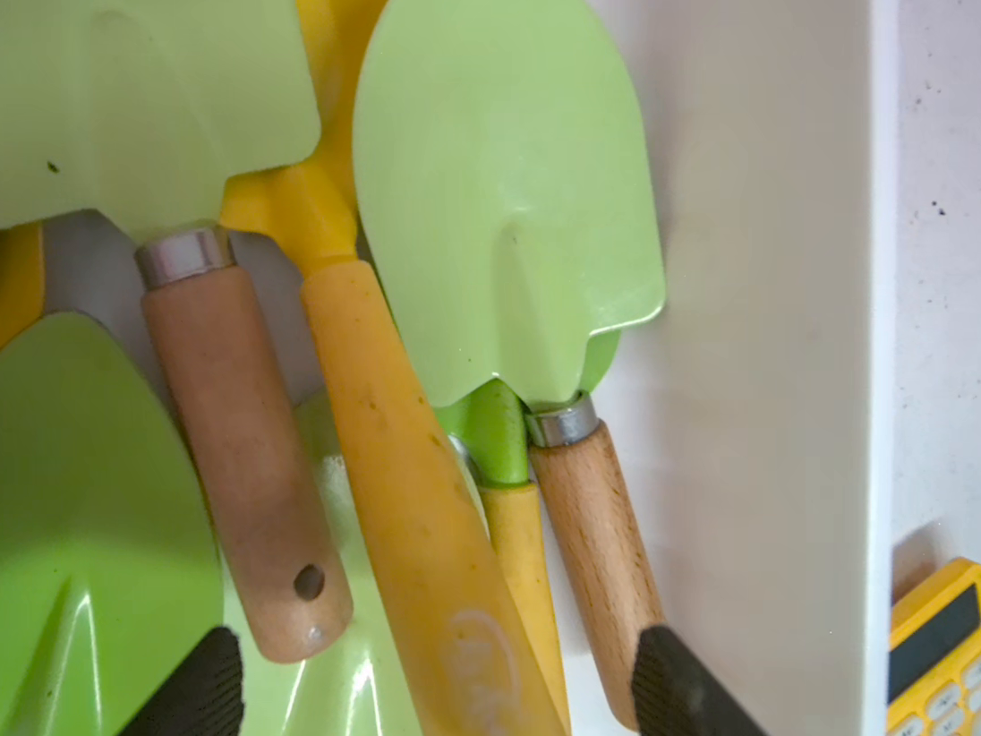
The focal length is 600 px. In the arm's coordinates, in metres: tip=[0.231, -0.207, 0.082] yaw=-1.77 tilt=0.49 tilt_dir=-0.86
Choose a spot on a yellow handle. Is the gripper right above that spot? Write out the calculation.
Yellow handle: pixel (412, 494)
Going straight down, the gripper lands at: (417, 627)
Error right in the image: about 0.001 m
Error up in the image: about 0.020 m
Image right, in the arm's axes = (cos(yaw), sin(yaw)) = (cos(-1.77), sin(-1.77)) = (-0.198, -0.980)
Image up, in the arm's axes = (-sin(yaw), cos(yaw)) = (0.980, -0.198)
Move = error right * image right + error up * image up = 0.001 * (-0.198, -0.980) + 0.020 * (0.980, -0.198) = (0.019, -0.005) m
Target = tip + move = (0.231, -0.207) + (0.019, -0.005) = (0.250, -0.212) m
Length of the move = sqrt(0.019^2 + (-0.005)^2) = 0.01965 m
Lined up (within 0.02 m)? 0.01965 < 0.02, so yes
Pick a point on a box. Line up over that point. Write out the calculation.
Box: pixel (774, 216)
Going straight down, the gripper lands at: (417, 627)
Error right in the image: about 0.080 m
Error up in the image: about 0.069 m
Image right, in the arm's axes = (cos(yaw), sin(yaw)) = (cos(-1.77), sin(-1.77)) = (-0.198, -0.980)
Image up, in the arm's axes = (-sin(yaw), cos(yaw)) = (0.980, -0.198)
Move = error right * image right + error up * image up = 0.080 * (-0.198, -0.980) + 0.069 * (0.980, -0.198) = (0.052, -0.092) m
Target = tip + move = (0.231, -0.207) + (0.052, -0.092) = (0.283, -0.299) m
Length of the move = sqrt(0.052^2 + (-0.092)^2) = 0.106 m
Lined up to begin with (within 0.02 m)? 0.106 >= 0.02, so no
